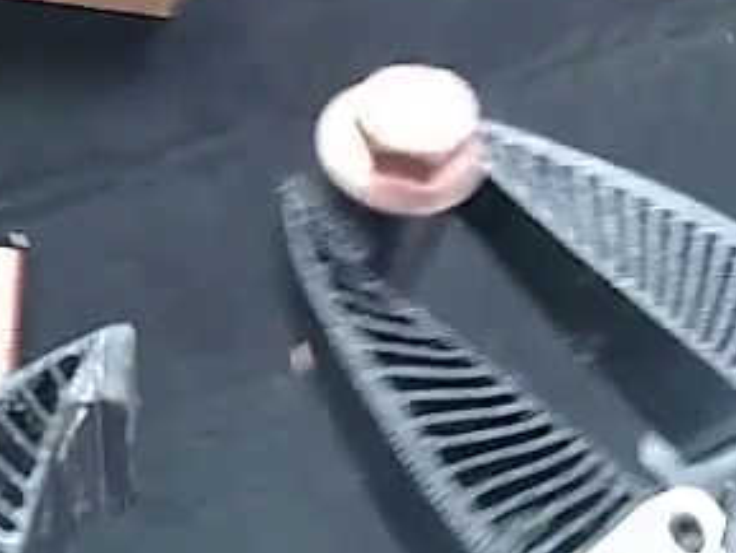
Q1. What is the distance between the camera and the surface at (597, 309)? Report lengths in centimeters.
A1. 15.1 centimeters

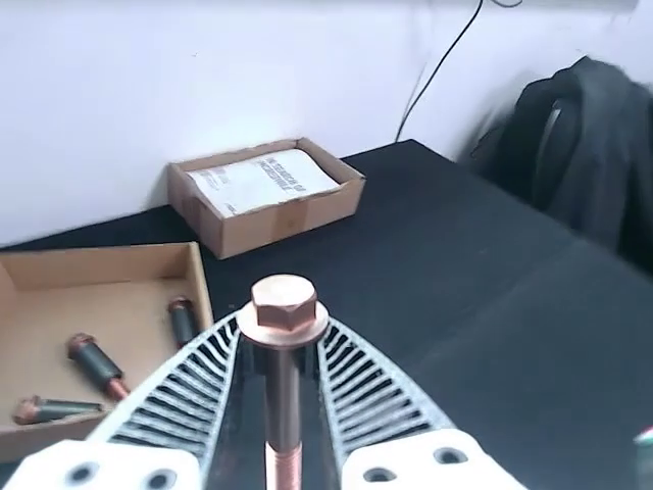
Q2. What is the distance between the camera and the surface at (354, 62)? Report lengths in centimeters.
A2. 61.7 centimeters

